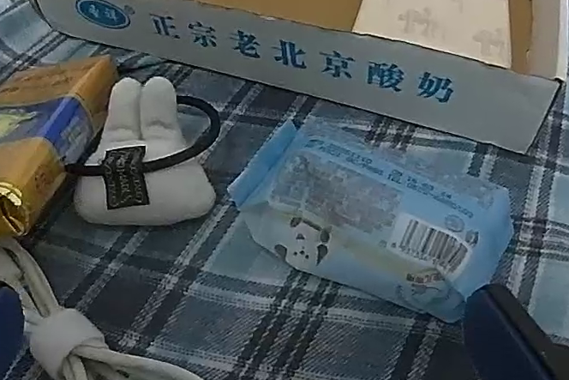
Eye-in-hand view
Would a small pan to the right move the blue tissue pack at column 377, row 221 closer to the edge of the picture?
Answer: No
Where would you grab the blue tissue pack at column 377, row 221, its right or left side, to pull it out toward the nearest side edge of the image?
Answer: Right
